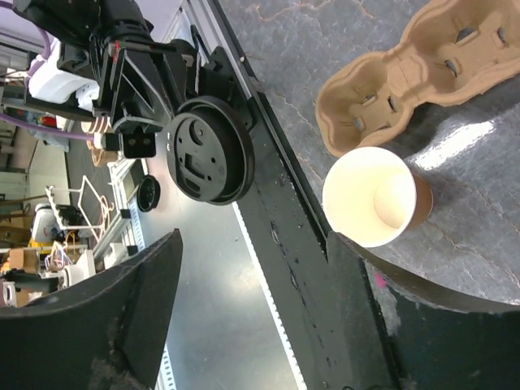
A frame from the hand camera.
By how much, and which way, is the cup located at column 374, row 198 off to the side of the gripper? 13.9 cm to the right
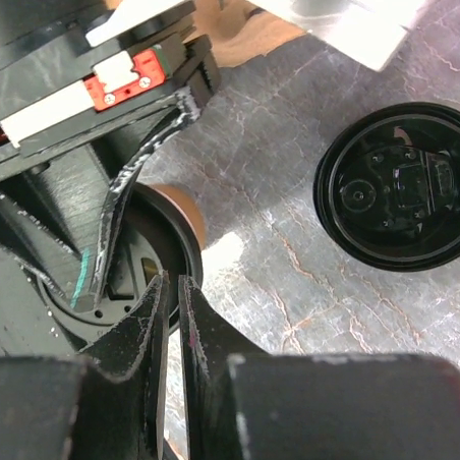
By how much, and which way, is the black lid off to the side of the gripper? 13.2 cm to the right
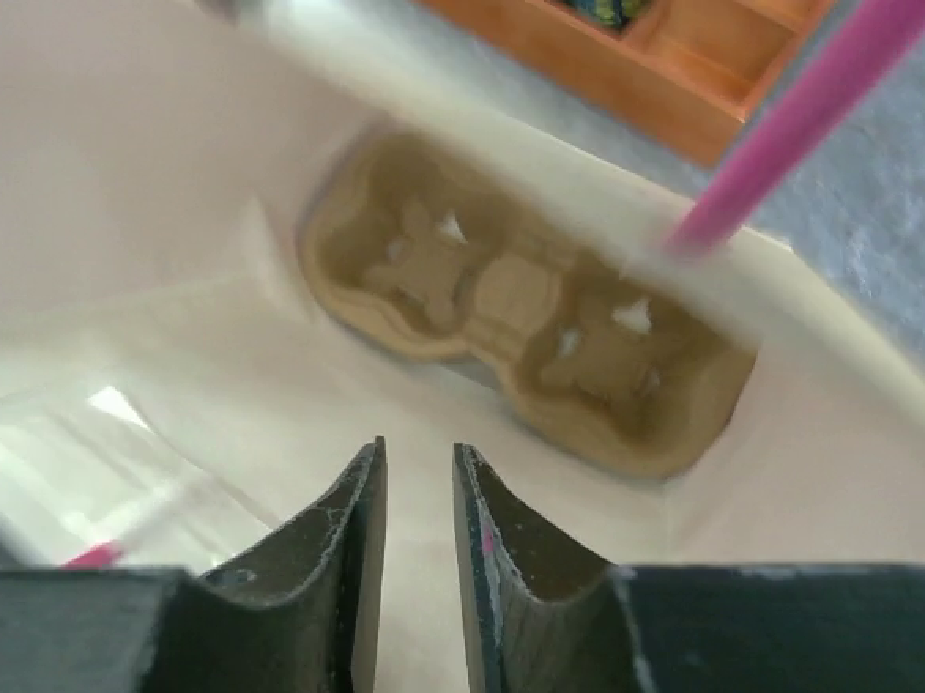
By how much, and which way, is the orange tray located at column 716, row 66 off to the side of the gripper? 20.9 cm to the right
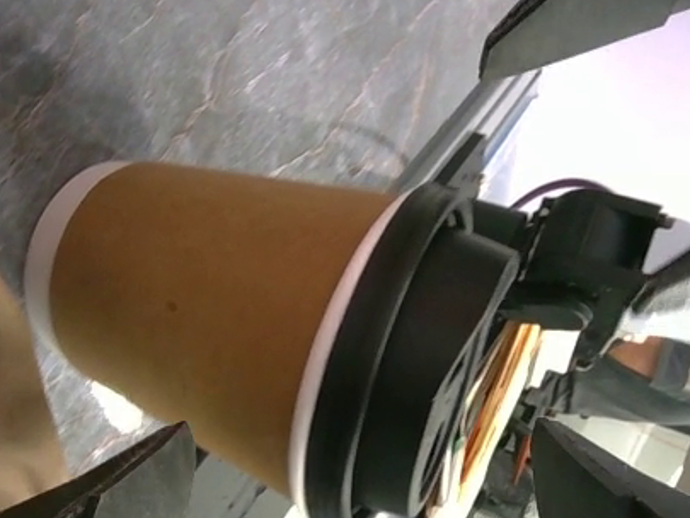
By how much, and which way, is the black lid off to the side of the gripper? 0.8 cm to the right
